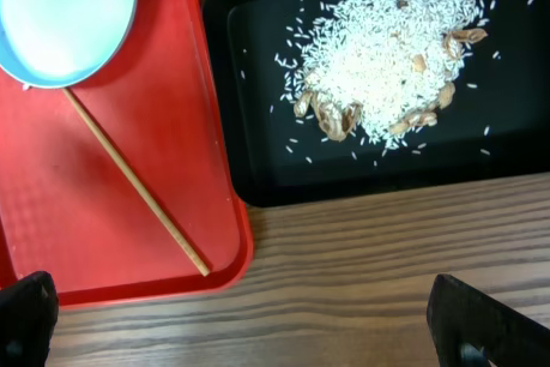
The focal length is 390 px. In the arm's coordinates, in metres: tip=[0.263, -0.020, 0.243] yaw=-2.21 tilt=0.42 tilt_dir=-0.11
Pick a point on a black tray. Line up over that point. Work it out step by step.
Black tray: pixel (545, 101)
Where the gripper would land: (306, 170)
Gap right in the image ≈ 0.180 m
Gap up in the image ≈ 0.060 m
Image right, in the arm's axes = (cos(yaw), sin(yaw)) = (cos(-2.21), sin(-2.21)) = (-0.597, -0.803)
Image up, in the arm's axes = (-sin(yaw), cos(yaw)) = (0.803, -0.597)
Move = gap right × image right + gap up × image up = 0.180 × (-0.597, -0.803) + 0.060 × (0.803, -0.597) = (-0.059, -0.180) m
Goal = tip + move = (0.263, -0.020) + (-0.059, -0.180) = (0.204, -0.200) m
Length of the move = √((-0.059)² + (-0.180)²) = 0.189 m
Already lined up (within 0.02 m)? 0.189 ≥ 0.02, so no
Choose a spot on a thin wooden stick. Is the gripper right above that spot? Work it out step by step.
Thin wooden stick: pixel (97, 132)
Where the gripper would land: (306, 170)
Gap right in the image ≈ -0.206 m
Gap up in the image ≈ 0.030 m
Image right, in the arm's axes = (cos(yaw), sin(yaw)) = (cos(-2.21), sin(-2.21)) = (-0.597, -0.803)
Image up, in the arm's axes = (-sin(yaw), cos(yaw)) = (0.803, -0.597)
Move = gap right × image right + gap up × image up = -0.206 × (-0.597, -0.803) + 0.030 × (0.803, -0.597) = (0.147, 0.148) m
Goal = tip + move = (0.263, -0.020) + (0.147, 0.148) = (0.410, 0.128) m
Length of the move = √(0.147² + 0.148²) = 0.209 m
Lined up (within 0.02 m)? 0.209 ≥ 0.02, so no
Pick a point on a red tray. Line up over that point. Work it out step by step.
Red tray: pixel (68, 223)
Where the gripper would land: (306, 170)
Gap right in the image ≈ -0.246 m
Gap up in the image ≈ -0.067 m
Image right, in the arm's axes = (cos(yaw), sin(yaw)) = (cos(-2.21), sin(-2.21)) = (-0.597, -0.803)
Image up, in the arm's axes = (-sin(yaw), cos(yaw)) = (0.803, -0.597)
Move = gap right × image right + gap up × image up = -0.246 × (-0.597, -0.803) + (-0.067) × (0.803, -0.597) = (0.093, 0.238) m
Goal = tip + move = (0.263, -0.020) + (0.093, 0.238) = (0.356, 0.218) m
Length of the move = √(0.093² + 0.238²) = 0.256 m
Already lined up (within 0.02 m)? 0.256 ≥ 0.02, so no
